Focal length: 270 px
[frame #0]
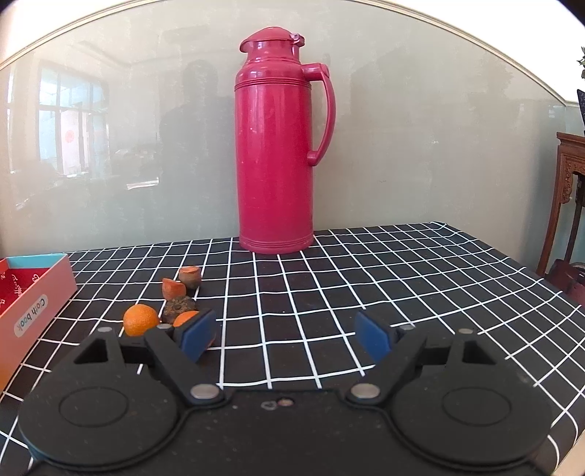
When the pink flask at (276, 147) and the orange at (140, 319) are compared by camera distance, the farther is the pink flask.
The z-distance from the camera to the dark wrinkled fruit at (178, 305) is 25.5 cm.
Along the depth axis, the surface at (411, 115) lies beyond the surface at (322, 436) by 46.5 cm.
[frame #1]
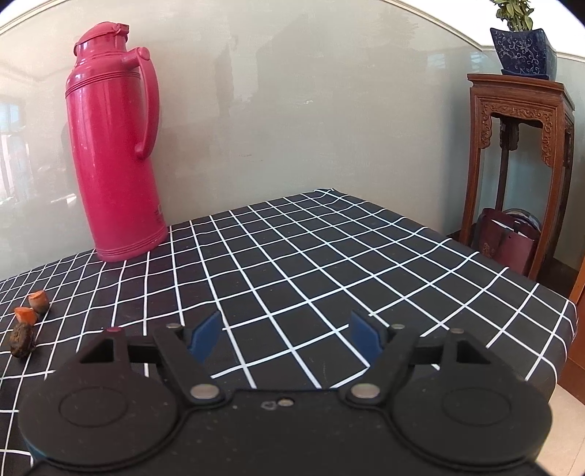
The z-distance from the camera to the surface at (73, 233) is 40.4 cm.
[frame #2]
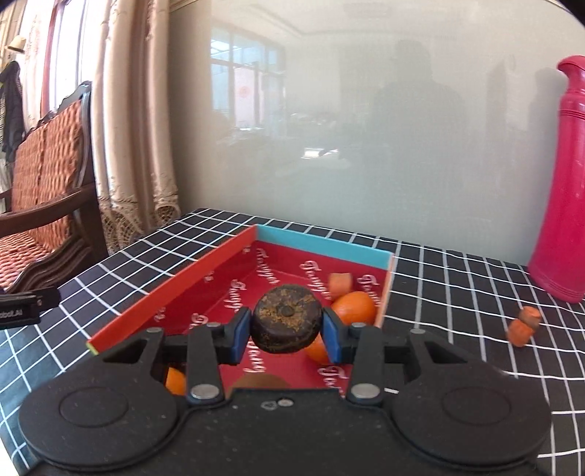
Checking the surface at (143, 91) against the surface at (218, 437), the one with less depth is the surface at (218, 437).
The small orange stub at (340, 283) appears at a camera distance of 27.0 cm.
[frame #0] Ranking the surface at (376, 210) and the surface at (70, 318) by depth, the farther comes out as the surface at (376, 210).
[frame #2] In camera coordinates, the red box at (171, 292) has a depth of 21.7 cm.
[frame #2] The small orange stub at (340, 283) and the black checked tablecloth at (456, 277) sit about 18.8 cm from each other.
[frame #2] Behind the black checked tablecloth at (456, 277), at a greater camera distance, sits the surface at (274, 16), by 6.3 cm.
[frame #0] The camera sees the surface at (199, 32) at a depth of 38.7 cm.
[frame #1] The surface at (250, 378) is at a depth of 17.1 cm.
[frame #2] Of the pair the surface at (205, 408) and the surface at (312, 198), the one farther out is the surface at (312, 198).
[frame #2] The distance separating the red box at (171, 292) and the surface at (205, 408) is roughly 18.5 cm.
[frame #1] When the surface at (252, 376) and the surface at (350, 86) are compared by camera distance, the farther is the surface at (350, 86).
